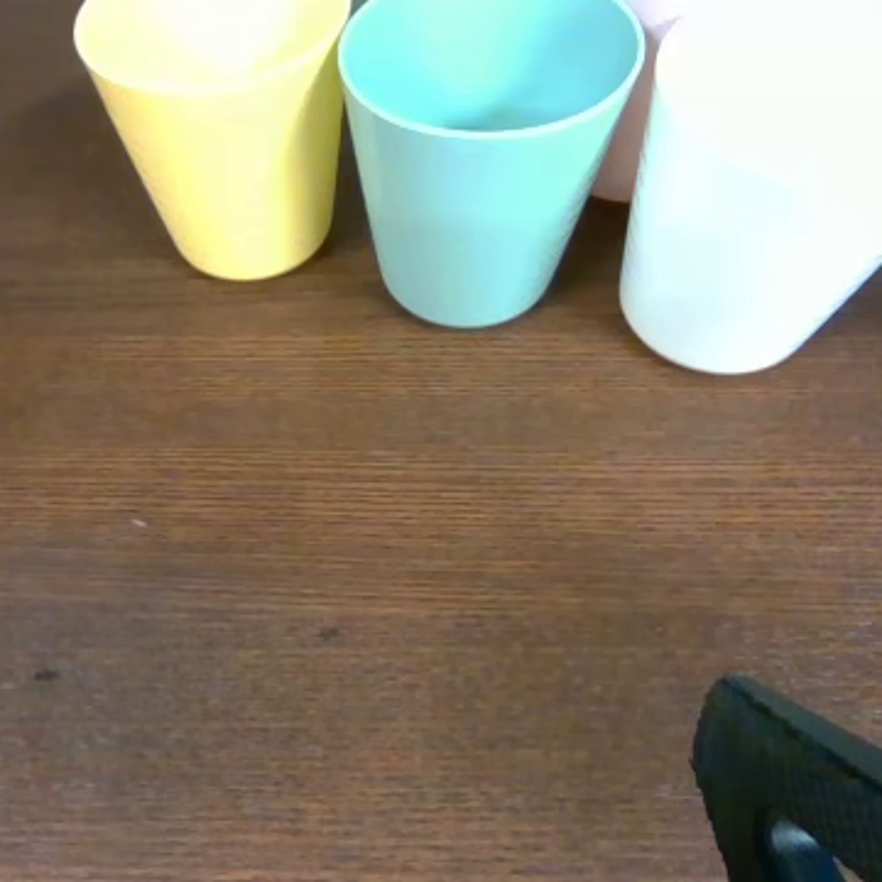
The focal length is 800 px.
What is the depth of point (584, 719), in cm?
19.6
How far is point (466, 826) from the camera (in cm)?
18.6
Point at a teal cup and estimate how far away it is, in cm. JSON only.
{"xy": [488, 82], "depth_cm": 24.6}
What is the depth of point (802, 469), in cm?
22.6
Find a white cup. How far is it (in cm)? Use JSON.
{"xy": [831, 106], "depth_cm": 19.5}
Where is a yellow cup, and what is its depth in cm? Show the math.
Position in the image: (229, 143)
Edges: (121, 139), (339, 139)
Apparent span = 339 - 121 = 218 px
Actual span: about 6.4 cm
Depth = focal length * actual span / apparent span = 800 * 6.4 / 218 = 23.5 cm
